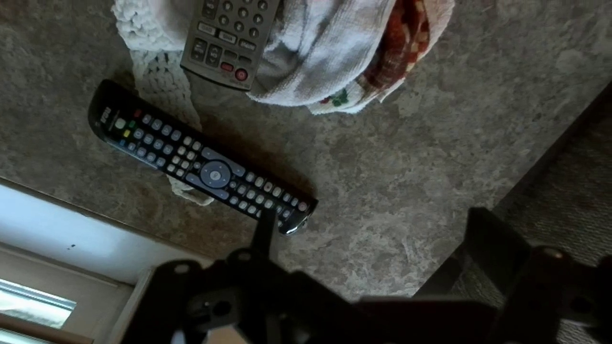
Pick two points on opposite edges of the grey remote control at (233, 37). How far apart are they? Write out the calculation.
True span ≈ 4.8 cm
Edges: (190, 25), (264, 46)
Span in the image = √((264 − 190)² + (46 − 25)²) = 77 px
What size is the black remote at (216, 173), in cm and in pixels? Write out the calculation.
True span ≈ 21.2 cm
Edges: (91, 101), (304, 224)
Span in the image = √((304 − 91)² + (224 − 101)²) = 246 px
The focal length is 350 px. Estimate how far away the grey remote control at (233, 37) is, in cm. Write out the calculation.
Depth = focal length × true span / span in the image = 350 × 4.8 / 77 = 21.8 cm
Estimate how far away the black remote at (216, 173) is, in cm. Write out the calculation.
Depth = focal length × true span / span in the image = 350 × 21.2 / 246 = 30.2 cm
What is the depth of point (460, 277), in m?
0.40
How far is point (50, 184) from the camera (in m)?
0.34
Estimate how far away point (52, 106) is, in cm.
30.6
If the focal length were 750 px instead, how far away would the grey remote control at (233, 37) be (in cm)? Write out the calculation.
Depth = focal length × true span / span in the image = 750 × 4.8 / 77 = 46.8 cm
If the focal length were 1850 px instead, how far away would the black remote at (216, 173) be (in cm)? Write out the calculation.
Depth = focal length × true span / span in the image = 1850 × 21.2 / 246 = 159.4 cm
